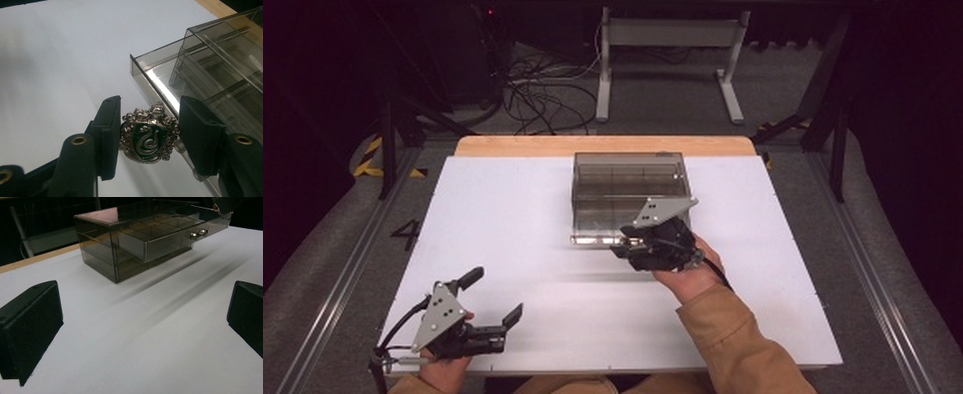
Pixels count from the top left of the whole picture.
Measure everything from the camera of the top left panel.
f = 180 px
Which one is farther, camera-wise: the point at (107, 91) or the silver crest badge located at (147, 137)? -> point at (107, 91)
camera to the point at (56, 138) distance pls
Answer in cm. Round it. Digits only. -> 23
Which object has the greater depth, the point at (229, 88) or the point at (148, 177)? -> point at (148, 177)
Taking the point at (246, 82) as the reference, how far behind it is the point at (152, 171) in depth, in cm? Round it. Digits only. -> 4
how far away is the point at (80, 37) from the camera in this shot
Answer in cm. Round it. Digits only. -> 34
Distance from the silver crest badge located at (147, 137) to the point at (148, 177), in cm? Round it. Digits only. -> 15
